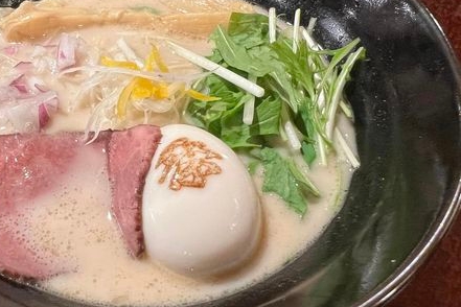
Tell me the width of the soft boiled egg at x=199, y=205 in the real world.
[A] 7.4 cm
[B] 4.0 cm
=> [B] 4.0 cm
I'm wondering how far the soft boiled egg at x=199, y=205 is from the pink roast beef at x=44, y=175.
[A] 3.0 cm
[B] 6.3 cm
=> [B] 6.3 cm
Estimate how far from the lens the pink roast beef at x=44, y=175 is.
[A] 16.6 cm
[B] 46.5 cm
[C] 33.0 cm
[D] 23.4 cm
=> [C] 33.0 cm
